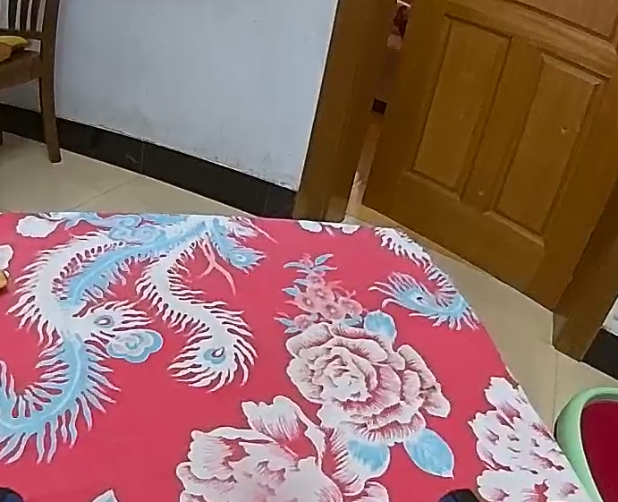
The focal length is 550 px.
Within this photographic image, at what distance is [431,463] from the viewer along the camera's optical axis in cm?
31.4

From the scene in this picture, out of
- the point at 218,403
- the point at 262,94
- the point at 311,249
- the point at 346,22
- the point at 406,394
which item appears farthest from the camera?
the point at 262,94

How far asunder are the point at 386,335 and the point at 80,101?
70.64 inches

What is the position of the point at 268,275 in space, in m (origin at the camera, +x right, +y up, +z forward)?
(-0.033, -0.020, 0.457)

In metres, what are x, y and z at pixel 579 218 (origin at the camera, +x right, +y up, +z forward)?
(0.840, 0.127, 1.566)

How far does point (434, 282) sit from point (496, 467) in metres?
0.218

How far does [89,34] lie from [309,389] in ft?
5.848

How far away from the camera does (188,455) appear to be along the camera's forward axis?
279 mm

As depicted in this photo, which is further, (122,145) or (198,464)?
(122,145)

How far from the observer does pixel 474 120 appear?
5.546 feet

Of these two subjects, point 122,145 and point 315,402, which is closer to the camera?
point 315,402

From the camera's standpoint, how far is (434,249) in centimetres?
183.9

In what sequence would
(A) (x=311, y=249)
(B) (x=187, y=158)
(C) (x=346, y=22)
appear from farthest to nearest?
1. (B) (x=187, y=158)
2. (C) (x=346, y=22)
3. (A) (x=311, y=249)

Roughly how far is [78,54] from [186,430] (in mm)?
1844

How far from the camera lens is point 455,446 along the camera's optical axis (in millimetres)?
333

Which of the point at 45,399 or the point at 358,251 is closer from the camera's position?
the point at 45,399

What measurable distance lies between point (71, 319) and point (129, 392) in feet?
0.262

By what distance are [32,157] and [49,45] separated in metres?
0.458

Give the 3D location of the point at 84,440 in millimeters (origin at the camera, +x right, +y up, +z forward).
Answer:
(-122, -102, 270)

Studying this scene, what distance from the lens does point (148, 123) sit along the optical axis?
180.0cm

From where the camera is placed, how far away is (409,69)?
175.9 cm

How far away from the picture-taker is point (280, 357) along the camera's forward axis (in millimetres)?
370

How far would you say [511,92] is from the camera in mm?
1592
